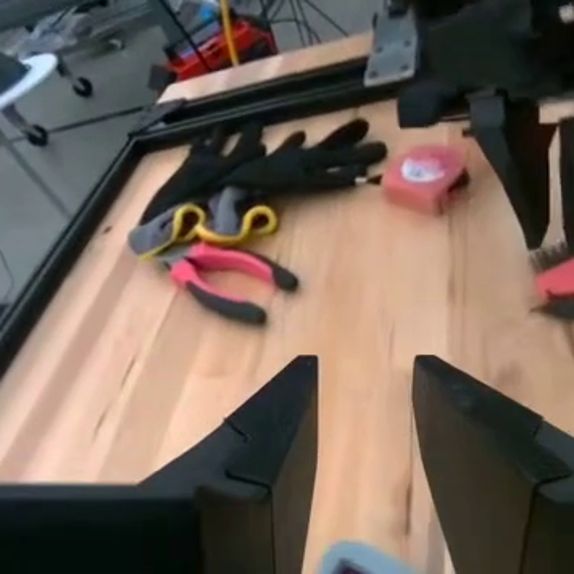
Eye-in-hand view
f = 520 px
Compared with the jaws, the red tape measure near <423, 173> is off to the right.
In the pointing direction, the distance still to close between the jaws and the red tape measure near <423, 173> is 31.5 cm.
